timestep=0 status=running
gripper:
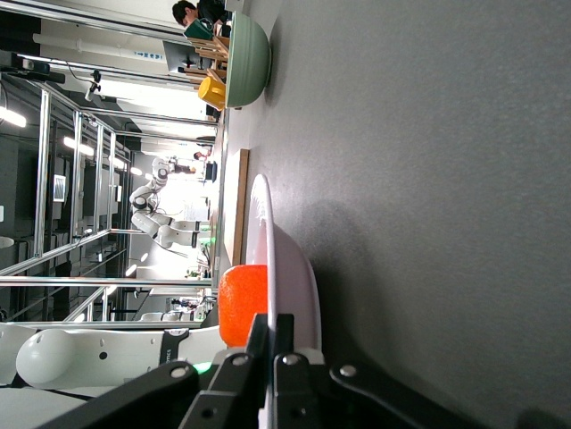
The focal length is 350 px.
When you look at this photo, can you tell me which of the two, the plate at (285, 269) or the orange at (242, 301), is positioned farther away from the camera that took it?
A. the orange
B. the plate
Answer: A
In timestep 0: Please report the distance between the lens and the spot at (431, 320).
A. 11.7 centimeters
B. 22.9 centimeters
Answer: A
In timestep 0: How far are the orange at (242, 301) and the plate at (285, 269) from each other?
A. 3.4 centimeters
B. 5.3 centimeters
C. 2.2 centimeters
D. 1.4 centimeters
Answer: B
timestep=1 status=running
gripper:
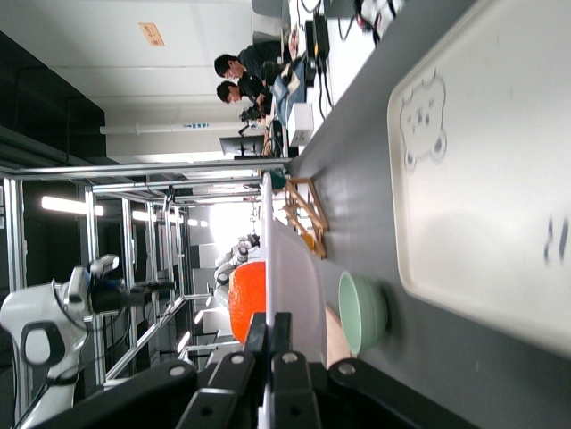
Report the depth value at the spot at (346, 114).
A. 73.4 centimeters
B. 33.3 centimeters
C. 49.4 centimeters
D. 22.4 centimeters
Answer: A
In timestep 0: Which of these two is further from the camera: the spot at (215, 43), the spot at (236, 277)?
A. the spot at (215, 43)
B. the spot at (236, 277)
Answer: A
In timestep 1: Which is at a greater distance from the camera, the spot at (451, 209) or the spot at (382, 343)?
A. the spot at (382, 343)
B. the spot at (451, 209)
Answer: A
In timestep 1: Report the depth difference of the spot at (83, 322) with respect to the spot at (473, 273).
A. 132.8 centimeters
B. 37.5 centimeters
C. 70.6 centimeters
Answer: B
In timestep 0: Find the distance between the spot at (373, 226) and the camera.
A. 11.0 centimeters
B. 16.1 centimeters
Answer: B
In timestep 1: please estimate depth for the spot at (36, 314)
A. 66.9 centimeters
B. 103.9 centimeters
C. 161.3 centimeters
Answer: A
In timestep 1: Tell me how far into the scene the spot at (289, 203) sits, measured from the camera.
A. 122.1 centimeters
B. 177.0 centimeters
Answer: A
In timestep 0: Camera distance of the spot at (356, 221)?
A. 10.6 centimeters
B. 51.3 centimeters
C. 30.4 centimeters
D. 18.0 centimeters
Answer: D
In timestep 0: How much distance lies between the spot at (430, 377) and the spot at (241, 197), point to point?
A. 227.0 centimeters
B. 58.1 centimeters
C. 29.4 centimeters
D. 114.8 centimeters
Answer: B
